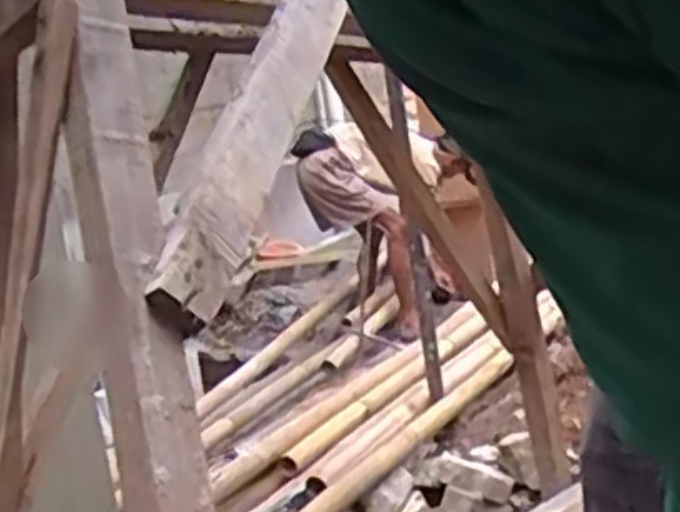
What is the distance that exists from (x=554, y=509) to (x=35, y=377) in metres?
0.922

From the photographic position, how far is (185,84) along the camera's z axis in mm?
1343

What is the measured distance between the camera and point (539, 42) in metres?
0.234

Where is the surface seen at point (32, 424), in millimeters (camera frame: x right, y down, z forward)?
(-372, 204, 1133)

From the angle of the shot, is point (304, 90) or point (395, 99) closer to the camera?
point (304, 90)

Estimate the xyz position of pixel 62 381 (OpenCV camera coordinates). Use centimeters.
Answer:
(-35.6, 16.0, 120.3)

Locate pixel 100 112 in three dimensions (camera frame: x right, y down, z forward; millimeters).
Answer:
(-219, -131, 863)

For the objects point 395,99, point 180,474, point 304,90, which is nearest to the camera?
point 180,474

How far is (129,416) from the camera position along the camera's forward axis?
805mm

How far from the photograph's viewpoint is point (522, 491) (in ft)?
7.958

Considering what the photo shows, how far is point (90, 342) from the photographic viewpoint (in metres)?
1.255

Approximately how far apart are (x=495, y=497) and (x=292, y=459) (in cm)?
63.9

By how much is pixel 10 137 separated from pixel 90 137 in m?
0.295

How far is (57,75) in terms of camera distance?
34.39 inches

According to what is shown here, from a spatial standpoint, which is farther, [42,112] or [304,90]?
[304,90]

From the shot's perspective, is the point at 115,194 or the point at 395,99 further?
the point at 395,99

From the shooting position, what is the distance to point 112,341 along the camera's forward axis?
1.305 m

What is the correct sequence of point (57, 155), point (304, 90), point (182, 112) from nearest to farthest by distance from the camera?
point (57, 155)
point (304, 90)
point (182, 112)

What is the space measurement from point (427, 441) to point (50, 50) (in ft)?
6.518

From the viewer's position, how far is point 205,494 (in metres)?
0.829

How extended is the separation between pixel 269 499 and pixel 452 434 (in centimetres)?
54.9

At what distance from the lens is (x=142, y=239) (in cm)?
86.2

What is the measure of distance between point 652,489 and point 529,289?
1.429 m
